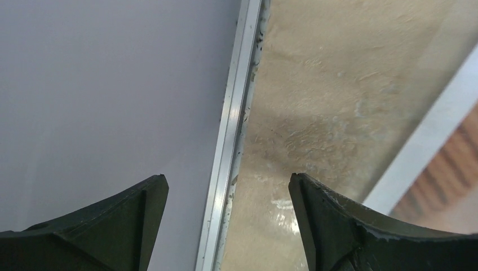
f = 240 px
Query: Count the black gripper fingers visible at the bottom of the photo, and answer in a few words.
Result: Two gripper fingers
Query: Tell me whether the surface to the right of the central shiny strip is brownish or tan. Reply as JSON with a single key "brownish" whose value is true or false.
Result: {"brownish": true}
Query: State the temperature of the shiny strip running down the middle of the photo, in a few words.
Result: Can't tell from the photo
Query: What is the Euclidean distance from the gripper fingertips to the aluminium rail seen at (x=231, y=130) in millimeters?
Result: 58
